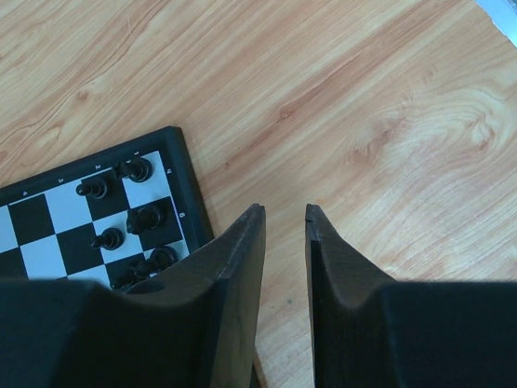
Robot self-check: advance 120 mm in gripper direction; still short of the board at (x=18, y=234)? Answer yes or no.
No.
What's the sideways correction so the jaws line up with the board at (x=18, y=234), in millimeters? Roughly is fine.
Left: 205 mm.
